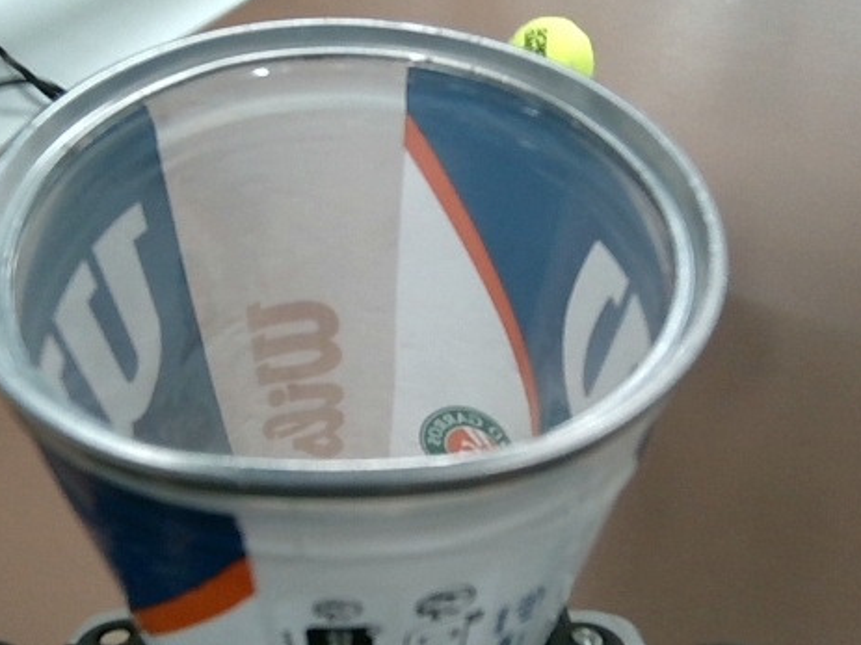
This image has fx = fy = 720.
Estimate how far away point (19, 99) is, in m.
0.562
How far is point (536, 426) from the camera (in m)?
0.152
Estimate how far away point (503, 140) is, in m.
0.129
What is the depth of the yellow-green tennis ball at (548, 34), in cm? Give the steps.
Real size ~ 5.6 cm
Edges: (523, 24), (592, 53)
Size in the image = sqrt((592 - 523)**2 + (53 - 24)**2) = 75 px
Distance = focal length * real size / size in the image = 720 * 5.6 / 75 = 53.8 cm
